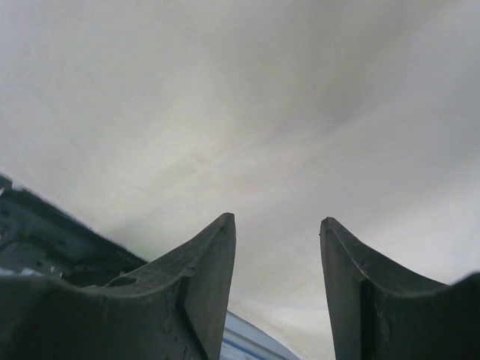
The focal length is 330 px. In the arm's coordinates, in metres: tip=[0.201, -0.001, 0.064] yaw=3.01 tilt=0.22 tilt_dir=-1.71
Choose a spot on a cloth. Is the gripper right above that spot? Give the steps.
Cloth: pixel (398, 116)
Where the gripper would land: (277, 159)
Offset right in the picture ~ 0.064 m
Offset up in the picture ~ 0.030 m
Picture right, in the arm's axes = (cos(yaw), sin(yaw)) = (cos(3.01), sin(3.01)) = (-0.991, 0.131)
Picture up, in the arm's axes = (-sin(yaw), cos(yaw)) = (-0.131, -0.991)
Move = offset right * picture right + offset up * picture up = 0.064 * (-0.991, 0.131) + 0.030 * (-0.131, -0.991) = (-0.067, -0.021) m
Goal = tip + move = (0.201, -0.001) + (-0.067, -0.021) = (0.134, -0.022) m
Distance to move = sqrt((-0.067)**2 + (-0.021)**2) = 0.070 m
Lined up (within 0.02 m)? 0.070 >= 0.02, so no
